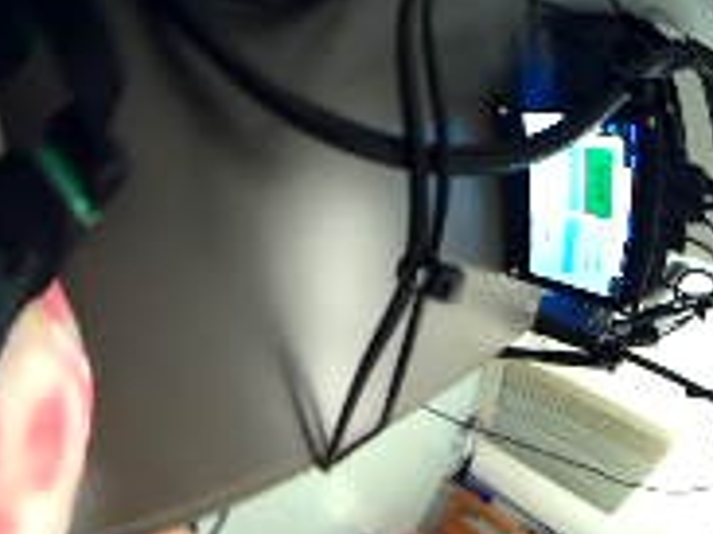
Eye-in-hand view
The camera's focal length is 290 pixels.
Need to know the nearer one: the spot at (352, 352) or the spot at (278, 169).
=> the spot at (278, 169)
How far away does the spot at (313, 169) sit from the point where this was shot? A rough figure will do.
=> 3 inches
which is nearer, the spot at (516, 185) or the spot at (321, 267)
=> the spot at (321, 267)
